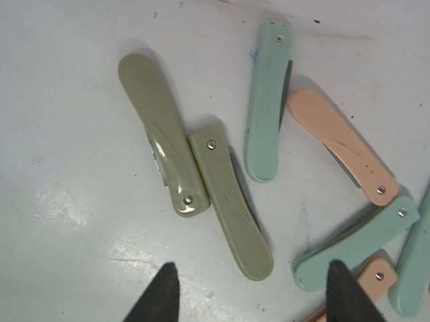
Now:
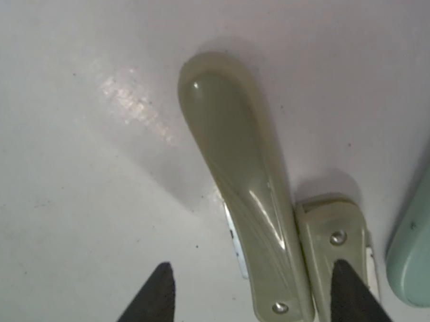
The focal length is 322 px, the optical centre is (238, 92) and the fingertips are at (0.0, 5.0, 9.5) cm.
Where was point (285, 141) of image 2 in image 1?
[177, 98]
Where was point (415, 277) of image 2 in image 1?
[256, 159]
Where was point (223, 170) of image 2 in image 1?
[145, 111]
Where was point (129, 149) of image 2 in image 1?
[92, 116]
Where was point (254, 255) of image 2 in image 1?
[167, 163]
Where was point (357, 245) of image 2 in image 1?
[223, 148]
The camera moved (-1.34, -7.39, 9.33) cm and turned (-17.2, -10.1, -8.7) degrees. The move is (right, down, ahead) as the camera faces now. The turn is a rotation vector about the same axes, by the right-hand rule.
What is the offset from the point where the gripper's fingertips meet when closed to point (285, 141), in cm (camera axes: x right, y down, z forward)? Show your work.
Match in image 1: (177, 98)
Lens distortion: small
With the camera's turn undone = (177, 98) rotated by (17.2, 10.1, 8.7) degrees = (241, -6)
Parallax in y = -6 - 141 = -147 px
Pixels from centre = -6 - 92 = -98 px
Depth = (focal length * move down - pixels from centre * move ahead) / parallax = (322 * (-7.39) - (-98) * 9.33) / (-147) = (-2379.58 - (-914.34)) / (-147) = -1465.24 / (-147) = 10.0 cm
Right of the camera = (x - centre x) * depth / focal length = (285 - 238) * 10.0 / 322 = 1.5 cm
Down from the camera = (y - centre y) * depth / focal length = (141 - 92) * 10.0 / 322 = 1.5 cm
Offset = (right, down, depth) - fingertips = (1.5, 1.5, 10.0) - (0.0, 5.0, 9.5) = (1.5, -3.5, 0.5) cm
Between the fingers? no
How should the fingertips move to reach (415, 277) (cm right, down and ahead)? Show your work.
Match in image 1: (256, 159)
Lens distortion: small
With the camera's turn undone = (256, 159) rotated by (17.2, 10.1, 8.7) degrees = (310, 68)
Parallax in y = 68 - 277 = -209 px
Pixels from centre = 68 - 92 = -24 px
Depth = (focal length * move down - pixels from centre * move ahead) / parallax = (322 * (-7.39) - (-24) * 9.33) / (-209) = (-2379.58 - (-223.92)) / (-209) = -2155.66 / (-209) = 10.3 cm
Right of the camera ≈ 5.7 cm
Down from the camera ≈ 5.6 cm
Offset = (right, down, depth) - fingertips = (5.7, 5.6, 10.3) - (0.0, 5.0, 9.5) = (5.7, 0.6, 0.8) cm
Between the fingers? no
